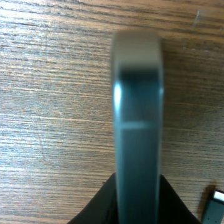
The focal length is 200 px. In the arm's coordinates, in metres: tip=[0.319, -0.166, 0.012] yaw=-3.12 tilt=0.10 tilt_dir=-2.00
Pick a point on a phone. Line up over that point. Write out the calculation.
Phone: pixel (138, 112)
Where the gripper would land: (137, 157)
Offset right in the picture ≈ -0.001 m
Offset up in the picture ≈ 0.047 m
Picture right, in the arm's axes = (cos(yaw), sin(yaw)) = (cos(-3.12), sin(-3.12)) = (-1.000, -0.022)
Picture up, in the arm's axes = (-sin(yaw), cos(yaw)) = (0.022, -1.000)
Move = offset right * picture right + offset up * picture up = -0.001 * (-1.000, -0.022) + 0.047 * (0.022, -1.000) = (0.002, -0.047) m
New position = tip + move = (0.319, -0.166) + (0.002, -0.047) = (0.321, -0.213) m
Distance to move = sqrt(0.002^2 + (-0.047)^2) = 0.047 m
Lined up to begin with (within 0.02 m)? 0.047 >= 0.02, so no
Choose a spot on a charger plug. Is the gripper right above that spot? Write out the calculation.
Charger plug: pixel (219, 199)
Where the gripper would land: (137, 157)
Offset right in the picture ≈ 0.051 m
Offset up in the picture ≈ -0.030 m
Picture right, in the arm's axes = (cos(yaw), sin(yaw)) = (cos(-3.12), sin(-3.12)) = (-1.000, -0.022)
Picture up, in the arm's axes = (-sin(yaw), cos(yaw)) = (0.022, -1.000)
Move = offset right * picture right + offset up * picture up = 0.051 * (-1.000, -0.022) + (-0.030) * (0.022, -1.000) = (-0.052, 0.029) m
New position = tip + move = (0.319, -0.166) + (-0.052, 0.029) = (0.267, -0.137) m
Distance to move = sqrt((-0.052)^2 + 0.029^2) = 0.060 m
Lined up (within 0.02 m)? 0.060 >= 0.02, so no
